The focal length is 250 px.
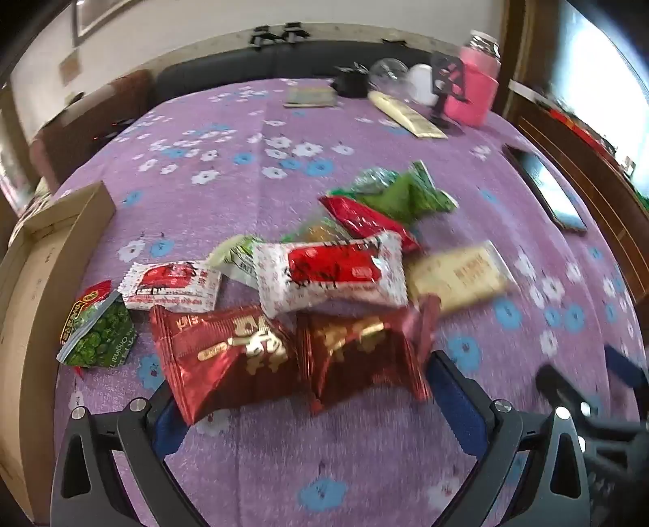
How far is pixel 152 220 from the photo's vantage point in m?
0.170

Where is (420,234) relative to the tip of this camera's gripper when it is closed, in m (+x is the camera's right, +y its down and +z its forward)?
(0.069, -0.066, 0.029)

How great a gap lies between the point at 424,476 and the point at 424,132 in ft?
1.091

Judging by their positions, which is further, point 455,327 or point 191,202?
point 191,202

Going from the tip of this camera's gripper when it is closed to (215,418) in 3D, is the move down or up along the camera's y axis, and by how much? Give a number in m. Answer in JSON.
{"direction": "down", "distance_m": 0.030}

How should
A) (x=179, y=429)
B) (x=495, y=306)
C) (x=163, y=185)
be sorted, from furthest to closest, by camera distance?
1. (x=163, y=185)
2. (x=495, y=306)
3. (x=179, y=429)

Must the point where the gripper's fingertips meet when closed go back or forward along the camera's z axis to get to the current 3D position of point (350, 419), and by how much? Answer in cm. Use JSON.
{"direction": "back", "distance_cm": 3.3}

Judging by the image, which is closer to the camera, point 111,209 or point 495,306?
point 495,306

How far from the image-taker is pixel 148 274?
130mm

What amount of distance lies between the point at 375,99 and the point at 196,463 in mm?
445

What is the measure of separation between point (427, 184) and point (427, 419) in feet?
0.459

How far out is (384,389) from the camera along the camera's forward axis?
105 mm

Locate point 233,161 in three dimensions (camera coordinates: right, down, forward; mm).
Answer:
(-85, -115, 213)

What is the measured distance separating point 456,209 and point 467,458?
17.8cm

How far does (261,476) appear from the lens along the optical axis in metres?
0.081

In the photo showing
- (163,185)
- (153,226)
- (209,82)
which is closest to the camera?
(153,226)

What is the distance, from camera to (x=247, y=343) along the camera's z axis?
0.271 feet

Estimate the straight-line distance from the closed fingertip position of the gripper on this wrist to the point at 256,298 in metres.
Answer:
0.042

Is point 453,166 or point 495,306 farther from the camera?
point 453,166

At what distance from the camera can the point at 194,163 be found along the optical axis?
21.8 cm

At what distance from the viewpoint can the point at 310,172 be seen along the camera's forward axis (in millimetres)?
198

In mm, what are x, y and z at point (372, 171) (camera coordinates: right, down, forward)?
(39, -83, 176)

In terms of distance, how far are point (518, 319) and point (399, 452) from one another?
0.111m

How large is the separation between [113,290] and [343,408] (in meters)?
0.169

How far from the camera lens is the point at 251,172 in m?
0.199

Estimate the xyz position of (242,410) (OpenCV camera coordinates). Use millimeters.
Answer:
(-36, 60, 98)

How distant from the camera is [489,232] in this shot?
6.39 inches
